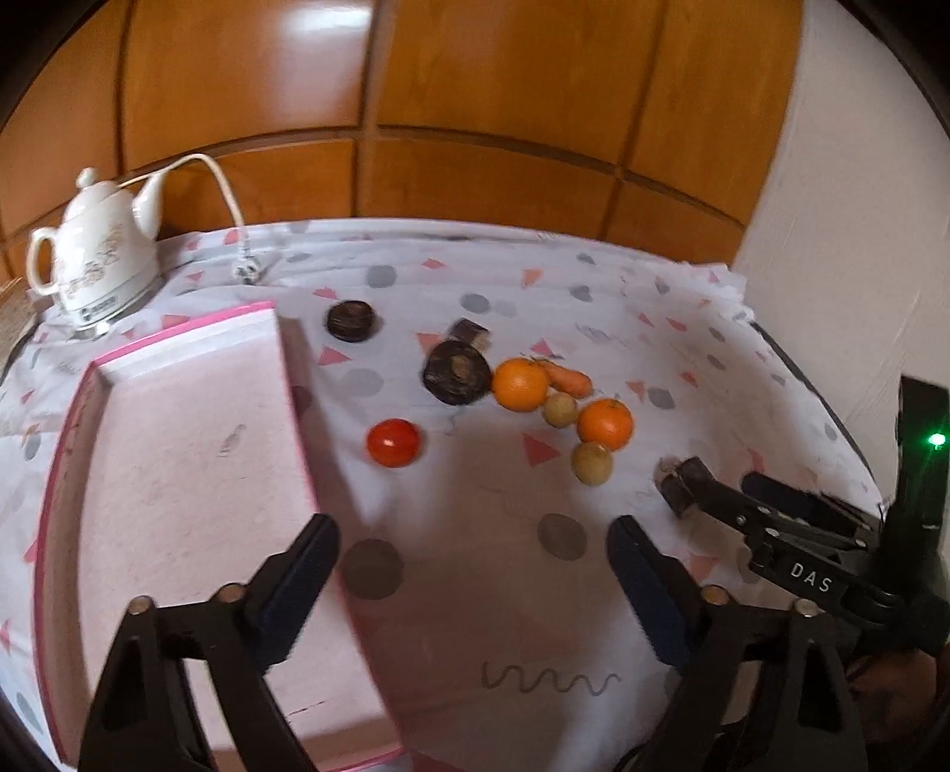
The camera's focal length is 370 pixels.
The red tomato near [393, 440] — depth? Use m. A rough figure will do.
Roughly 0.20 m.
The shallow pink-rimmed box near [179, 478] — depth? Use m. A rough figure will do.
Roughly 0.16 m.
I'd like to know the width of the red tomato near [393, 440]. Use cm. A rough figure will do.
roughly 3 cm
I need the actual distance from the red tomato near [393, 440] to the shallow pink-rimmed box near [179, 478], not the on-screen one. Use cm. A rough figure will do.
14 cm or so.
